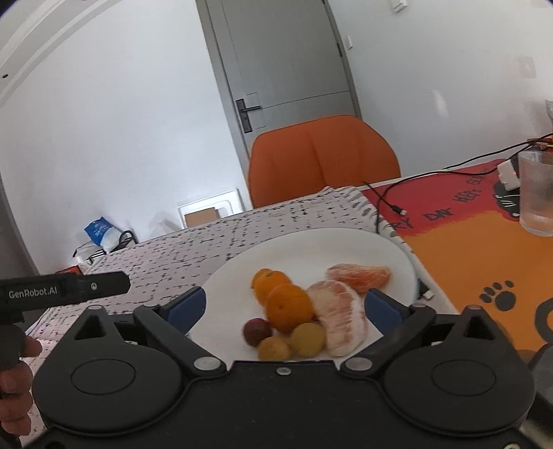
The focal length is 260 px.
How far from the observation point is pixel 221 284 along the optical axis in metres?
0.27

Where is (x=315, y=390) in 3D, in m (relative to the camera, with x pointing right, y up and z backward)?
(0.007, -0.036, -0.048)

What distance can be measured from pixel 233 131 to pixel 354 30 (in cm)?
102.0

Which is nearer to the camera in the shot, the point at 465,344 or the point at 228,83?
the point at 465,344

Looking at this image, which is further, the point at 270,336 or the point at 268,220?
the point at 268,220

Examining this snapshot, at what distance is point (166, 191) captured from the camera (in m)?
1.74

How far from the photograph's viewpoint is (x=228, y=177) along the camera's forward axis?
67.96 inches

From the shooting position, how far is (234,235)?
0.45m

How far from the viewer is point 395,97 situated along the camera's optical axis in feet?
3.47

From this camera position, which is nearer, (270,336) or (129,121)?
(270,336)

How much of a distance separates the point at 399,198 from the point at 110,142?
78.14 inches

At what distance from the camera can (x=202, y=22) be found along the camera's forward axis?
1.27 meters

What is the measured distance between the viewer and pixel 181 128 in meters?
1.58

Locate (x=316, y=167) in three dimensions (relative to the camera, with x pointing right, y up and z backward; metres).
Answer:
(0.103, 0.193, -0.803)

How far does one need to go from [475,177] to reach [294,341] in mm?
513

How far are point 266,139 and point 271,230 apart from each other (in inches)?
17.65

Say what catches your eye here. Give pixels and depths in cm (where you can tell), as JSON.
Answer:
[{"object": "clear tumbler", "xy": [537, 193]}, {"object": "white plate", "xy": [345, 241], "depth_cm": 27.9}, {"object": "worktop", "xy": [193, 252], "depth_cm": 43.1}, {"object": "orange mat", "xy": [484, 248], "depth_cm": 24.1}, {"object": "orange chair", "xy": [321, 155], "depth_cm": 80.3}]

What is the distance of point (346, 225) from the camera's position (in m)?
0.38
